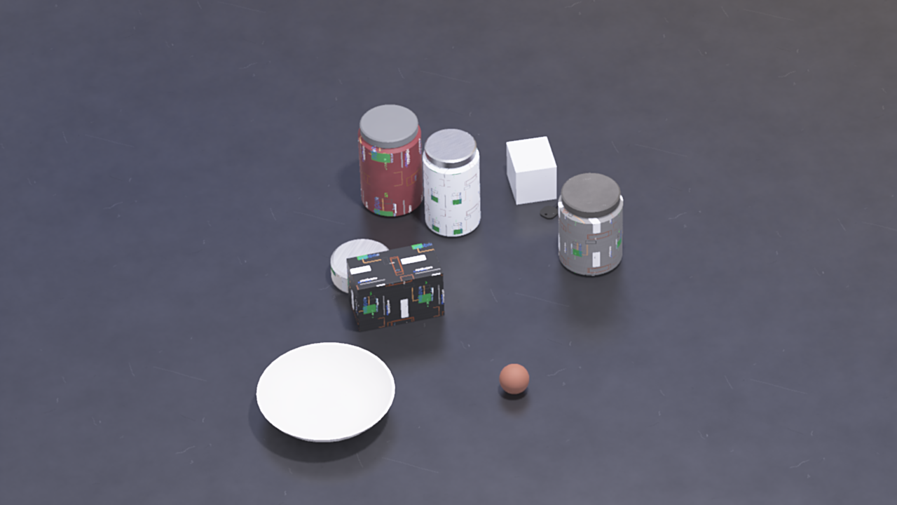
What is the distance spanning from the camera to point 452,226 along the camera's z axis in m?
4.535

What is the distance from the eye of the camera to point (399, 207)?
180.04 inches

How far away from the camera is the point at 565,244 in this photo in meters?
4.466

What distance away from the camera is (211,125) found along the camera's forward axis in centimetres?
474.9

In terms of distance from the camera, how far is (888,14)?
490.3 centimetres

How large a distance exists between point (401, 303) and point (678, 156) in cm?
52.1

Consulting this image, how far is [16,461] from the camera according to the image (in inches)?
167.25

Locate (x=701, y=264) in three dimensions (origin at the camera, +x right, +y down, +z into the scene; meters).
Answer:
(0.350, 0.017, 4.498)

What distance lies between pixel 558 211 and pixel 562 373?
9.59 inches

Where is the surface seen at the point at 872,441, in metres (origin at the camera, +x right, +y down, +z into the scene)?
(0.553, 0.246, 4.236)

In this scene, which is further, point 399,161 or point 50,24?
point 50,24

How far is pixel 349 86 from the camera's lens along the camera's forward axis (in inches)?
189.28

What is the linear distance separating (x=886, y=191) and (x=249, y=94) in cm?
94.8

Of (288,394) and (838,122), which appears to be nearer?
(288,394)

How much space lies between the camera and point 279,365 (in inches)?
170.18

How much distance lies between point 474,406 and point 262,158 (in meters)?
0.597

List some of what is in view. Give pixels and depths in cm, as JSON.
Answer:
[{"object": "bowl", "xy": [325, 392], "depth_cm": 432.4}, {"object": "ball", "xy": [514, 379], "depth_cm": 429.1}]

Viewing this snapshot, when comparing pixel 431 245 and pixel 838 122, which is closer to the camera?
pixel 431 245
